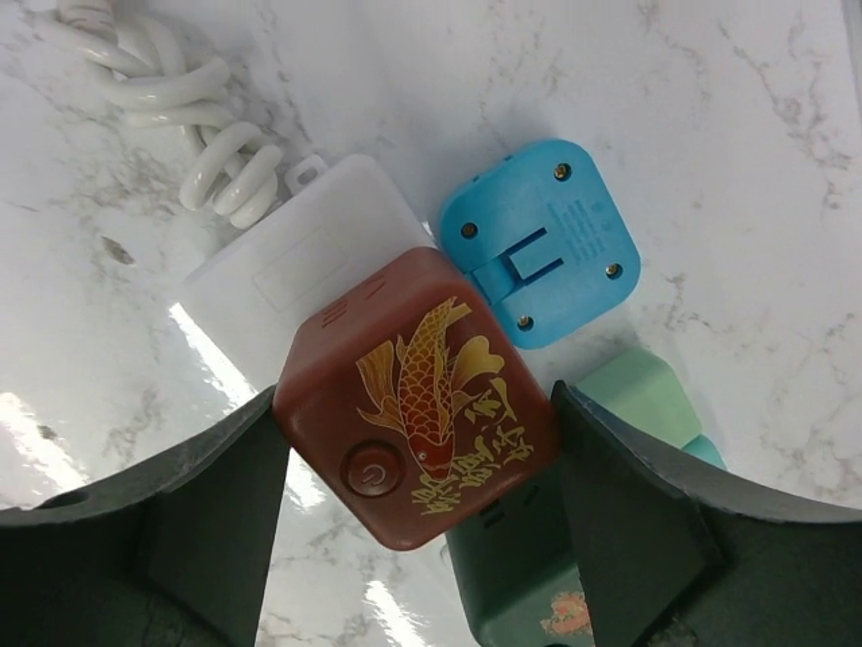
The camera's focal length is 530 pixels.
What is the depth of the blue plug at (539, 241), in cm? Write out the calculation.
Actual size ≈ 6.5 cm
Opposite edges: (495, 167), (588, 322)
Size in the image = sqrt((588 - 495)^2 + (322 - 167)^2) = 181 px
Depth = focal length * actual size / size in the image = 530 * 6.5 / 181 = 19.0 cm
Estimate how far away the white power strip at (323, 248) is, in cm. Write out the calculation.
Actual size ≈ 9.1 cm
Opposite edges: (216, 343), (395, 186)
Size in the image = sqrt((395 - 216)^2 + (343 - 186)^2) = 238 px
Depth = focal length * actual size / size in the image = 530 * 9.1 / 238 = 20.3 cm
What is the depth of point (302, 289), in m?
0.19
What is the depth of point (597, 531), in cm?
10.9
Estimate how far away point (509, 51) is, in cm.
18.5
